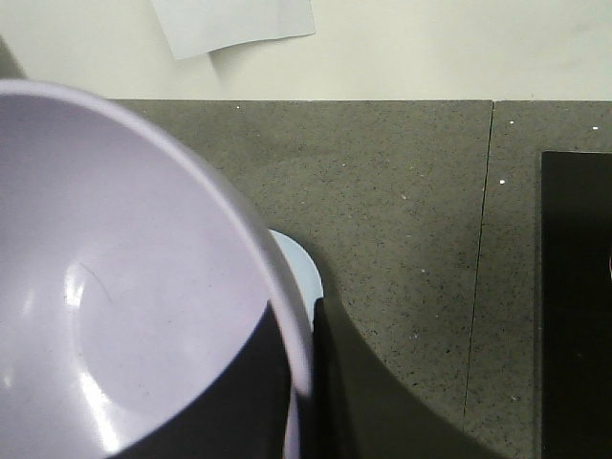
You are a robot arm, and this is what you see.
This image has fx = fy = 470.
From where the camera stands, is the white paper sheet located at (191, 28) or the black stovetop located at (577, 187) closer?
the black stovetop
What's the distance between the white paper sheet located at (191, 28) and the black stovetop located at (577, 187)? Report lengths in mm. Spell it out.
five hundred twenty-eight millimetres
